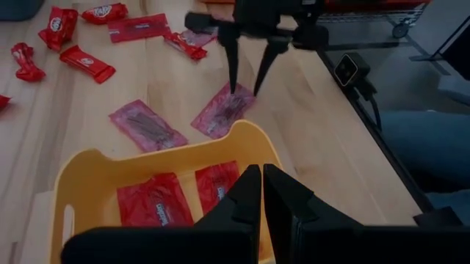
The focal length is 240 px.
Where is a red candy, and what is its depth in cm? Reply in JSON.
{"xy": [74, 57], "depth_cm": 38.7}
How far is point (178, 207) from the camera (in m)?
0.268
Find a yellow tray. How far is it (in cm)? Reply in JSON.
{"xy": [93, 174], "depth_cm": 24.5}
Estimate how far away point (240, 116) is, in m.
0.373
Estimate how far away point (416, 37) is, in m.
2.170
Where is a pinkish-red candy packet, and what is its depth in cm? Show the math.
Position in the image: (145, 127)
Endpoints: (136, 144), (159, 116)
Size in the image = sqrt((159 - 136)**2 + (144 - 116)**2) = 36 px
Actual size ~ 5.3 cm
Distance from the camera = focal length * actual size / size in the image = 240 * 5.3 / 36 = 35.3 cm
